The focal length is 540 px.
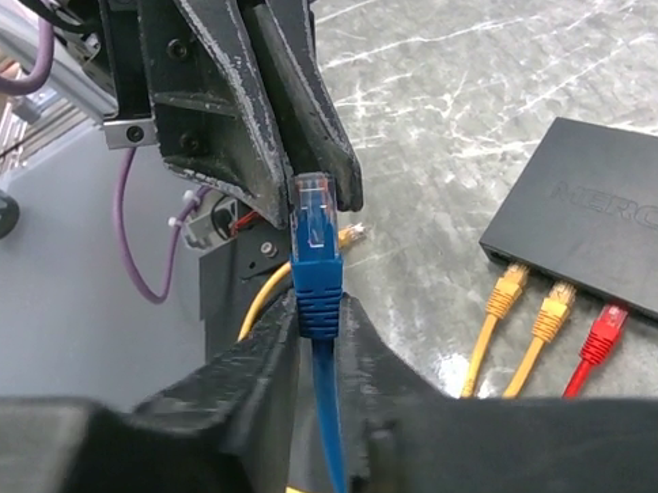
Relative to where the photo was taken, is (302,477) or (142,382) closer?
(302,477)

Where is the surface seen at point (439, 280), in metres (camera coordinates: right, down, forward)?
(0.074, 0.023, 0.357)

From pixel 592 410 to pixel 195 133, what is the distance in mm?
167

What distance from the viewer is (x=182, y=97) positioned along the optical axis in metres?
0.171

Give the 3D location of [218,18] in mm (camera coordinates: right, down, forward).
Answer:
(-30, -61, 142)

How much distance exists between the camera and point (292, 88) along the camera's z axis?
14.0cm

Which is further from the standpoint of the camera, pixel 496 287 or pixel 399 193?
pixel 399 193

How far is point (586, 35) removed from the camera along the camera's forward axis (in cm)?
38.9

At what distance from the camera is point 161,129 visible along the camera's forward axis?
0.178 m

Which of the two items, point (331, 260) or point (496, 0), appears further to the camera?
point (496, 0)

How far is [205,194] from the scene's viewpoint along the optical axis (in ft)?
1.750

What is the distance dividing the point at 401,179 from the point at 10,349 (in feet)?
1.549

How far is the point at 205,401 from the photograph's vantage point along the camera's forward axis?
7.7 cm

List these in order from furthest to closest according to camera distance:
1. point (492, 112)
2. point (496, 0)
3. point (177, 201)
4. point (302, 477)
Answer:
point (177, 201) > point (496, 0) > point (492, 112) > point (302, 477)

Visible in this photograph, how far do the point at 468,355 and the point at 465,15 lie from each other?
0.308 meters

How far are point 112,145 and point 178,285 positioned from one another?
0.313 meters

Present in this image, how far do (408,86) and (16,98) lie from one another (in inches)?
29.33

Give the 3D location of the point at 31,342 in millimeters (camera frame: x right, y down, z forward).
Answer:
(-317, 103, 572)

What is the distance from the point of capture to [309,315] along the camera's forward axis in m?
0.139

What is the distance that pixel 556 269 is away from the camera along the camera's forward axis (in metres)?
0.293

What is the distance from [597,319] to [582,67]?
7.82 inches

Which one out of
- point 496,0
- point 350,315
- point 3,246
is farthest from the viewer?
point 3,246

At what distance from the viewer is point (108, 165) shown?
26.38 inches
